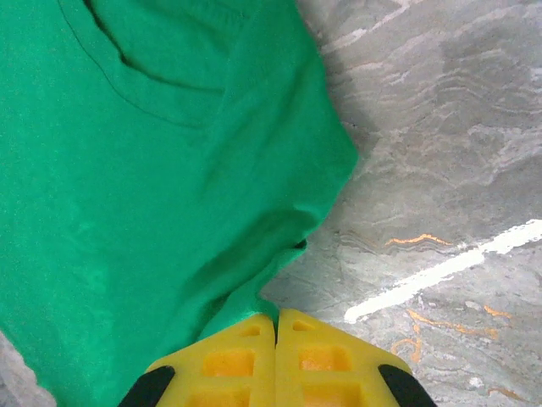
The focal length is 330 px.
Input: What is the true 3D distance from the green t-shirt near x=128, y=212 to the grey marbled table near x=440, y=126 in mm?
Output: Roughly 193mm.
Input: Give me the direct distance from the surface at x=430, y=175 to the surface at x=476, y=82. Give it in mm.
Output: It's about 36mm.
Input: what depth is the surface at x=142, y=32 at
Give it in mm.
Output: I'd estimate 170mm.
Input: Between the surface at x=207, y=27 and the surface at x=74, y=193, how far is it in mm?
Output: That's roughly 169mm.
